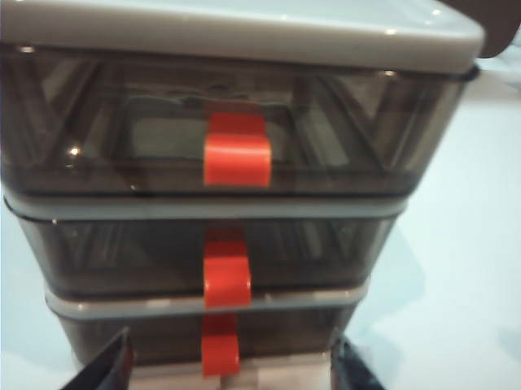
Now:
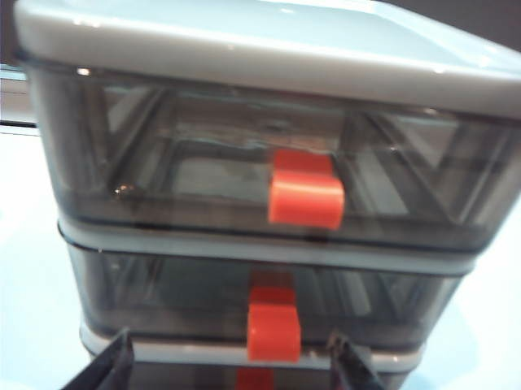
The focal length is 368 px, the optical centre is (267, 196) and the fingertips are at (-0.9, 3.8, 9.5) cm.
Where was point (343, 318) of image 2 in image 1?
[297, 262]
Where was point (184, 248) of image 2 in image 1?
[133, 213]
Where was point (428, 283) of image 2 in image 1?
[368, 225]
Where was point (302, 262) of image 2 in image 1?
[247, 217]
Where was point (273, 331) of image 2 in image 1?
[226, 282]
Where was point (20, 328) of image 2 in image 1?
out of view
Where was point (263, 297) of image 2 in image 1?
[216, 251]
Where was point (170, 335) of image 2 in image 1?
[133, 293]
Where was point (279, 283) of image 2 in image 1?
[231, 237]
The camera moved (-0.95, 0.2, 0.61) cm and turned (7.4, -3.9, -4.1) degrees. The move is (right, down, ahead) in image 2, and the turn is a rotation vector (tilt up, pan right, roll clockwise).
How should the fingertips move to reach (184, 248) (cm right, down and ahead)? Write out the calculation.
Match in image 1: (133, 213)
Lens distortion: small
Corrected for the turn = (133, 213) rotated by (-7.4, 3.9, 4.1) degrees = (157, 252)
Disparity in x = 157 - 184 = -27 px
Pixels from centre = 157 - 267 = -110 px
Depth = (focal length · move right - pixels from centre · move ahead) / disparity = (368 · (-0.95) - (-110) · 0.61) / (-27) = (-349.6 - (-67.1)) / (-27) = -282.5 / (-27) = 10.5 cm
Right of the camera = (x - centre x) · depth / focal length = (184 - 267) · 10.5 / 368 = -2.4 cm
Down from the camera = (y - centre y) · depth / focal length = (248 - 196) · 10.5 / 368 = 1.5 cm
Offset = (right, down, depth) - fingertips = (-2.4, 1.5, 10.5) - (-0.9, 3.8, 9.5) = (-1.5, -2.3, 1.0) cm
Between the fingers? no
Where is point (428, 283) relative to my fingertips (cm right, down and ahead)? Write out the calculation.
Match in image 1: (368, 225)
Lens distortion: small
Corrected for the turn = (368, 225) rotated by (-7.4, 3.9, 4.1) degrees = (394, 283)
Disparity in x = 394 - 428 = -34 px
Pixels from centre = 394 - 267 = 127 px
Depth = (focal length · move right - pixels from centre · move ahead) / disparity = (368 · (-0.95) - 127 · 0.61) / (-34) = (-349.6 - 77.47) / (-34) = -427.07 / (-34) = 12.6 cm
Right of the camera = (x - centre x) · depth / focal length = (428 - 267) · 12.6 / 368 = 5.5 cm
Down from the camera = (y - centre y) · depth / focal length = (283 - 196) · 12.6 / 368 = 3.0 cm
Offset = (right, down, depth) - fingertips = (5.5, 3.0, 12.6) - (-0.9, 3.8, 9.5) = (6.4, -0.8, 3.1) cm
Between the fingers? no
